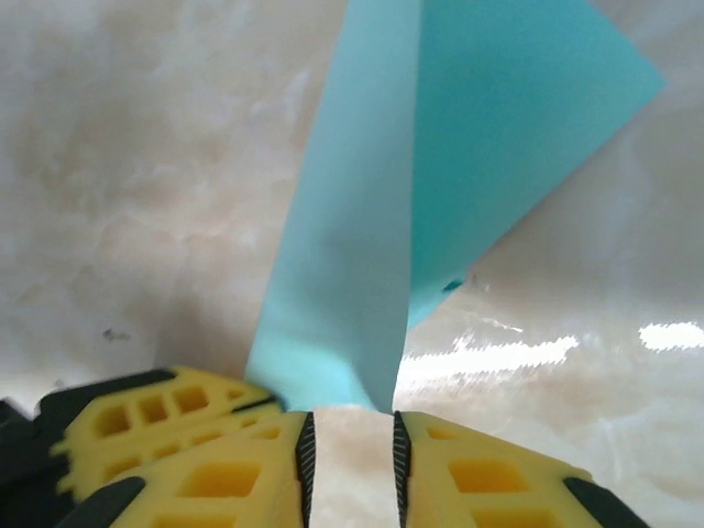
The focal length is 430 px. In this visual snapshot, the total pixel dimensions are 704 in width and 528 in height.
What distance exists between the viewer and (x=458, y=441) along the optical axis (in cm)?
7.4

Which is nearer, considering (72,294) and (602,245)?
(602,245)

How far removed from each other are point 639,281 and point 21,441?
0.549ft

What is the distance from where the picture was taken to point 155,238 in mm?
157

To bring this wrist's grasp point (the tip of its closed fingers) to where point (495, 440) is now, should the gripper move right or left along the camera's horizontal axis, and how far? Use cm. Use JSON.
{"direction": "right", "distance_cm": 2.4}

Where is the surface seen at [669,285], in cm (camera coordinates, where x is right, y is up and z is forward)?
(7.7, -0.4, 10.4)

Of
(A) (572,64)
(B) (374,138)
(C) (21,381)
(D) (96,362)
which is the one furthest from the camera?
(C) (21,381)

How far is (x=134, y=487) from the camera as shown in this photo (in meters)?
0.061

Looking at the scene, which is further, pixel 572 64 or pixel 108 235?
pixel 108 235

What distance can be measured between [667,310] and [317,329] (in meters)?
0.097

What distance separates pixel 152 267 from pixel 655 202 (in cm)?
16.0

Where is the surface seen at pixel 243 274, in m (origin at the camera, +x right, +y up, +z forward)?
(-0.037, -0.002, 0.148)

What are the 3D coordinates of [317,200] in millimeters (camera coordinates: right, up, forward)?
(-10, 20, 130)

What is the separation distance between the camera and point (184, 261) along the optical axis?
0.156 meters

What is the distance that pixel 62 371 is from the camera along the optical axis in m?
0.204

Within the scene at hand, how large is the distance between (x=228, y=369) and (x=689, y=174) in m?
0.153

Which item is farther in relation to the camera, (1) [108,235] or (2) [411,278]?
(1) [108,235]

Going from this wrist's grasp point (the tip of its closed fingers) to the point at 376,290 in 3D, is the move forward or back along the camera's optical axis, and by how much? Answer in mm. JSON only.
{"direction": "forward", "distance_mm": 38}

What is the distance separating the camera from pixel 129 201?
6.15 inches

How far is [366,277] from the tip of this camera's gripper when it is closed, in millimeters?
51

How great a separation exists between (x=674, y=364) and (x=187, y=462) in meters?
0.116

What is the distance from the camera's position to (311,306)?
14.1 cm

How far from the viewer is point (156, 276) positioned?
0.535ft

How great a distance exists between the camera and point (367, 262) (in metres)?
0.130

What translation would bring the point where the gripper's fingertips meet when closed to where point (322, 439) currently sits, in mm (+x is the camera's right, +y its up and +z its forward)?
(-11, -28, 66)

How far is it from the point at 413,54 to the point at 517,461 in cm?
9.4

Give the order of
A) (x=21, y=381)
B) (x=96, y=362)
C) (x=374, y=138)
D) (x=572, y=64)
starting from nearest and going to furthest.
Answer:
1. (x=572, y=64)
2. (x=374, y=138)
3. (x=96, y=362)
4. (x=21, y=381)
